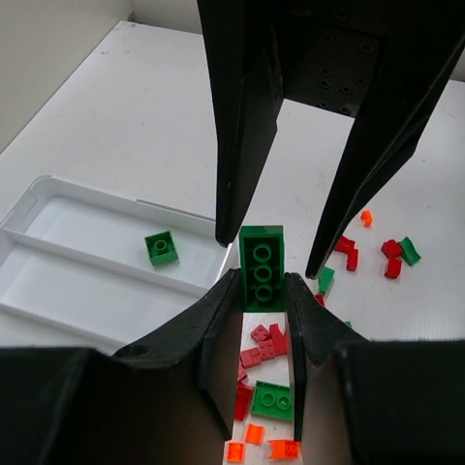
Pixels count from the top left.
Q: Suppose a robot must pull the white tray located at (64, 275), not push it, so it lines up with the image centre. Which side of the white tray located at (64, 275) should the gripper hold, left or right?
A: right
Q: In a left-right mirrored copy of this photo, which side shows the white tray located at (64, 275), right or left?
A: right
